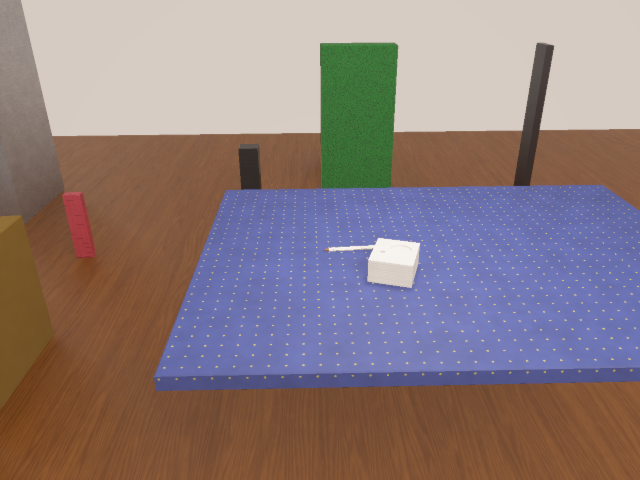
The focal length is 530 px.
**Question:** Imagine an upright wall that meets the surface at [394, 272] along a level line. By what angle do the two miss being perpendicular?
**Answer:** 90 deg.

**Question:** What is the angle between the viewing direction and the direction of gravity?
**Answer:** 64 deg.

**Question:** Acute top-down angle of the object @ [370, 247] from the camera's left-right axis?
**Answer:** 6 deg.

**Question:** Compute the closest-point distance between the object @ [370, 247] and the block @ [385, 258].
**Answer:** 3.9 cm.

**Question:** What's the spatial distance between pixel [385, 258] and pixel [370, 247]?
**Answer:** 13.3 cm.

